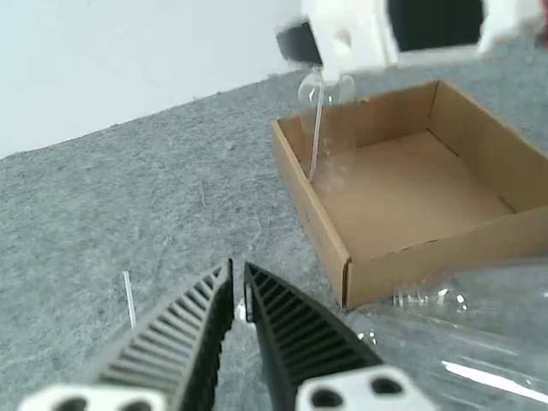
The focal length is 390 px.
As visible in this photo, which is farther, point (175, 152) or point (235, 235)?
point (175, 152)

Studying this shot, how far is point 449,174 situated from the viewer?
1.178 feet

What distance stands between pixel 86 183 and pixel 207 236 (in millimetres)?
173

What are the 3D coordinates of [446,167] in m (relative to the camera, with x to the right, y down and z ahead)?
(0.164, -0.039, 0.366)

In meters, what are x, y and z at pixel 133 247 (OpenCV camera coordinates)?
(-0.128, 0.035, 0.354)

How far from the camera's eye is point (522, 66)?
0.46m

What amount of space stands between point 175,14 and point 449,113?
346mm

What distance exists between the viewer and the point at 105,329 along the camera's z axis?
299 mm

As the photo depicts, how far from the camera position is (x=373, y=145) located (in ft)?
1.31

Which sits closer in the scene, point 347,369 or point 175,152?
point 347,369

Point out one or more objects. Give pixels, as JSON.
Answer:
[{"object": "cardboard box", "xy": [402, 248]}, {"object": "clear uncapped bottle", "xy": [479, 303]}]

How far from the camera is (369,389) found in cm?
7.3

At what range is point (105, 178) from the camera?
0.43m

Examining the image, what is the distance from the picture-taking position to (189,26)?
0.50 m

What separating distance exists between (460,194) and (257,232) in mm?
182

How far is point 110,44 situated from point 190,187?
0.23 meters

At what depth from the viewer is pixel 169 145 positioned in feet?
1.51

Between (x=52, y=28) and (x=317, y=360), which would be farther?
(x=52, y=28)
